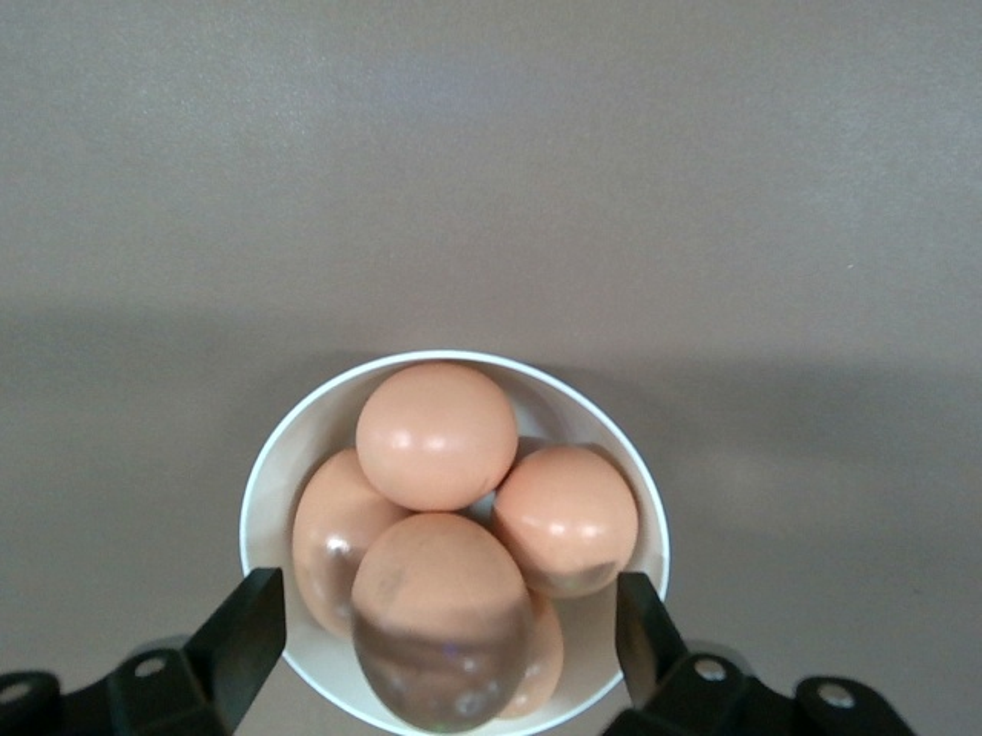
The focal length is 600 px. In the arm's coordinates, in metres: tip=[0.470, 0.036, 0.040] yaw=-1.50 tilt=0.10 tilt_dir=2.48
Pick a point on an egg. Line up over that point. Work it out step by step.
Egg: pixel (442, 615)
Going straight down, the gripper lands at: (455, 586)
Gap right in the picture ≈ 0.001 m
Gap up in the picture ≈ 0.009 m, after correcting for the viewing angle (in raw pixels, the point is below the landing spot)
Picture right, in the arm's axes = (cos(yaw), sin(yaw)) = (cos(-1.50), sin(-1.50)) = (0.071, -0.997)
Picture up, in the arm's axes = (-sin(yaw), cos(yaw)) = (0.997, 0.071)
Move = gap right * picture right + gap up * picture up = 0.001 * (0.071, -0.997) + 0.009 * (0.997, 0.071) = (0.009, 0.000) m
Goal = tip + move = (0.470, 0.036) + (0.009, 0.000) = (0.479, 0.036) m
Distance to move = sqrt(0.009^2 + 0.000^2) = 0.009 m
Lined up already (within 0.02 m)? 0.009 < 0.02, so yes
